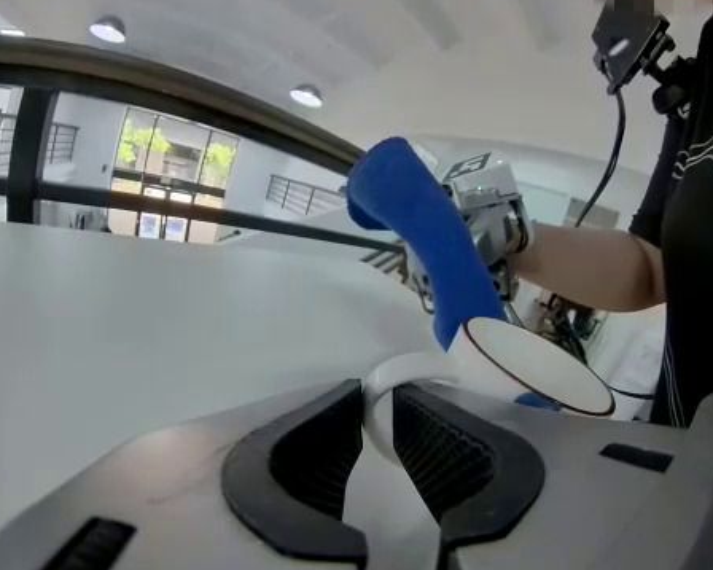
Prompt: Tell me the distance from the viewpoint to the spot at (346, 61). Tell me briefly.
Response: Depth: 12.4 ft.

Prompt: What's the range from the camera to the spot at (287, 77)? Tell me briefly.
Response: Depth: 14.5 ft.

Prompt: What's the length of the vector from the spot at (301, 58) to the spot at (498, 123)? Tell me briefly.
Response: Estimated: 14.0 ft.

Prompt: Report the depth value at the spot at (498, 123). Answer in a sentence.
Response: That's 8.4 ft.

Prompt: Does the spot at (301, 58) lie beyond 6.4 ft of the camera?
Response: yes

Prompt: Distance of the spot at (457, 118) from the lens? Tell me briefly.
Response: 9.8 ft, roughly.

